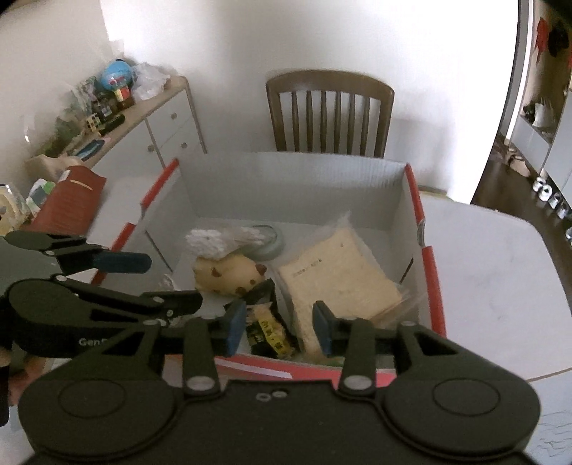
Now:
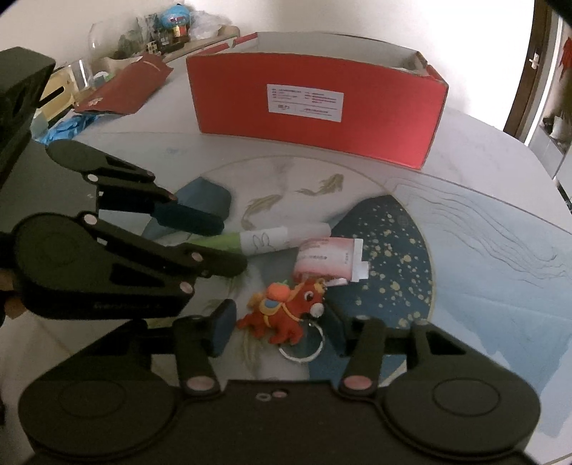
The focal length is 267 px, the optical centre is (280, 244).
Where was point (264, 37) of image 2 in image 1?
[189, 163]
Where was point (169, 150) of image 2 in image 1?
hidden
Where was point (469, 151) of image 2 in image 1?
[467, 303]
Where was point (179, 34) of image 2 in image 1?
[121, 98]
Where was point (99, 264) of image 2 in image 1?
on the gripper
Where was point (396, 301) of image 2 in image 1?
out of view
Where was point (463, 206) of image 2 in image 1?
hidden
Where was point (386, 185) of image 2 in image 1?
hidden
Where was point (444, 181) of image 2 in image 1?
hidden
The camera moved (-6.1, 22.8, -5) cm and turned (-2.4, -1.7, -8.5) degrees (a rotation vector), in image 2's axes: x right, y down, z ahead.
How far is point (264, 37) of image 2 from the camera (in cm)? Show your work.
In image 1: (189, 163)
Lens distortion: too large to triangulate
Estimated depth ≈ 35.7 cm
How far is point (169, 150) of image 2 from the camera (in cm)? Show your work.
In image 1: hidden, so can't triangulate
Estimated depth ≈ 30.3 cm
